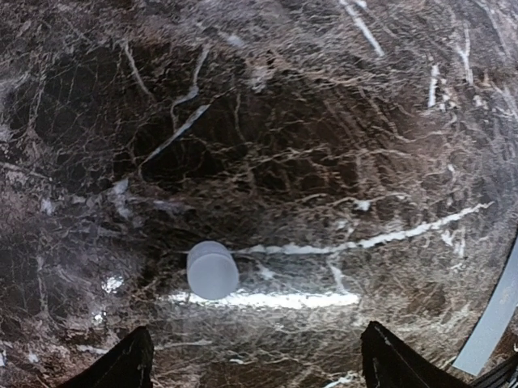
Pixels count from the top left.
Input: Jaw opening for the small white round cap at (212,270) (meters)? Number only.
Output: 0.023
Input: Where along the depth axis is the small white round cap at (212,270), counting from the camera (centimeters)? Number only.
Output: 11.9
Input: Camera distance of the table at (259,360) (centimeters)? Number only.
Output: 15.3
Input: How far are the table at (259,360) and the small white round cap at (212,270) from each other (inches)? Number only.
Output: 3.2
